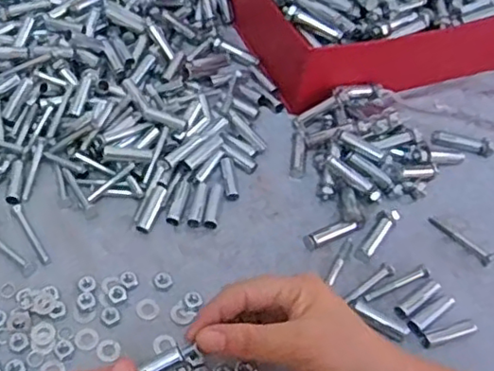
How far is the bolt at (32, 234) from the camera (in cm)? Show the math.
Edges: (14, 204), (45, 264)
True size ≈ 5.2 cm
Size in the image = √((45 − 14)² + (264 − 204)²) = 68 px
Focal length ≈ 630 px
Depth = focal length × true size ÷ size in the image = 630 × 5.2 ÷ 68 = 48.2 cm
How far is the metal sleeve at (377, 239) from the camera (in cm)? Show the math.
Edges: (389, 217), (360, 260)
True size ≈ 4.0 cm
Size in the image = √((389 − 360)² + (260 − 217)²) = 52 px
Depth = focal length × true size ÷ size in the image = 630 × 4.0 ÷ 52 = 48.5 cm
